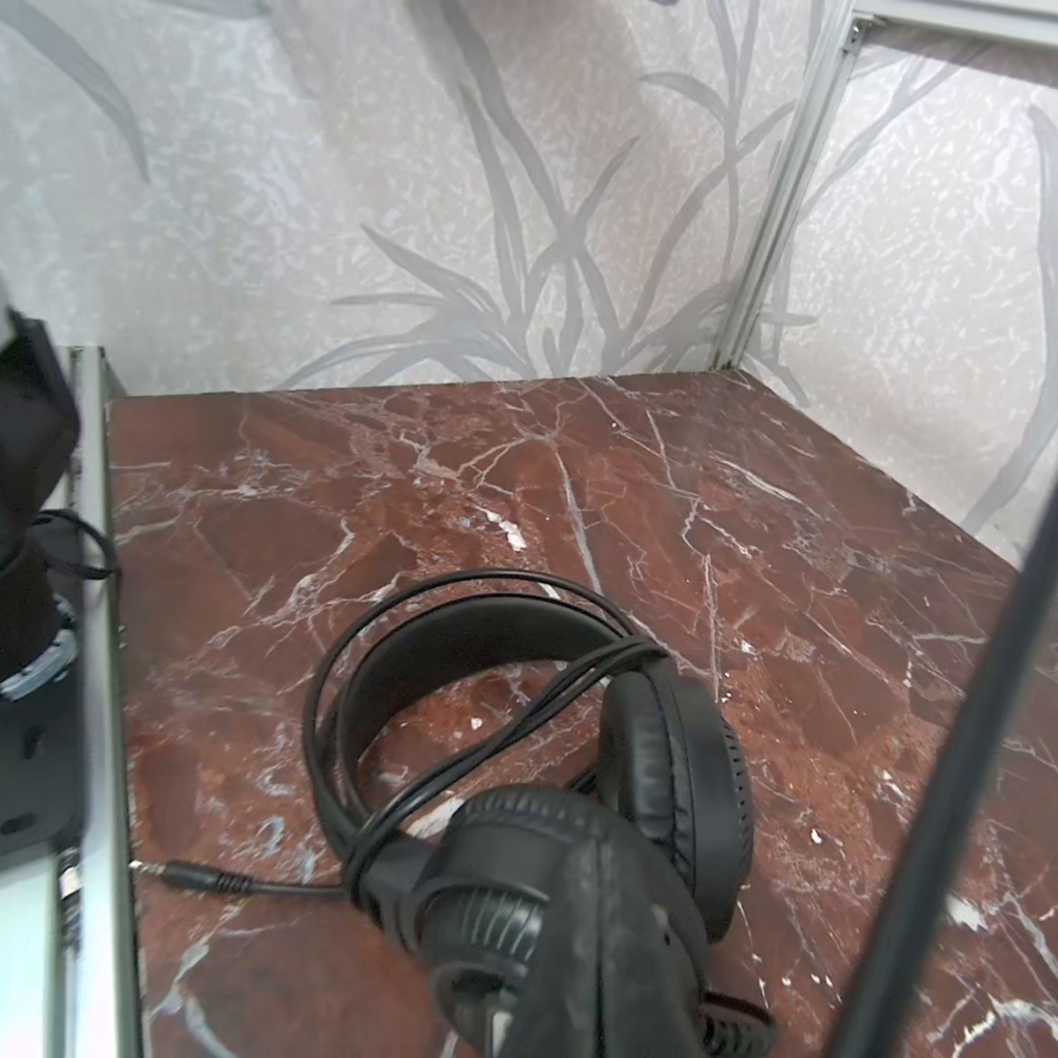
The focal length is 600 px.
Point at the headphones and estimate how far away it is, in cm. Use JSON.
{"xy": [462, 897], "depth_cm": 18.3}
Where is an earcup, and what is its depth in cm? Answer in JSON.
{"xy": [674, 765], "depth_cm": 21.6}
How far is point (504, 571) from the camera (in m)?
0.39
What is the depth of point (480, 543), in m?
0.43
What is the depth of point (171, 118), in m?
0.44
